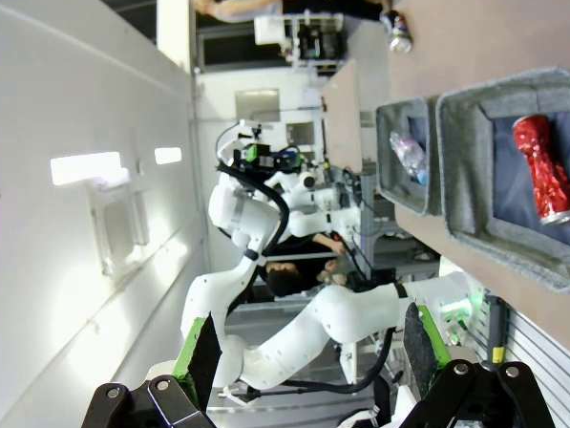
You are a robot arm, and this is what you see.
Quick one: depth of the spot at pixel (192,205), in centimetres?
564.4 centimetres
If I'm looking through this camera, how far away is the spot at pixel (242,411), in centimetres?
329.8 centimetres
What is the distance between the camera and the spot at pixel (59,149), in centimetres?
209.3 centimetres
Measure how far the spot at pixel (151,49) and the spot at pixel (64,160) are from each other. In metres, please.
2.537 metres
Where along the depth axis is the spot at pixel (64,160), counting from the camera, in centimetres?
216.5 centimetres
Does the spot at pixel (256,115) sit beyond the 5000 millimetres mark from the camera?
yep
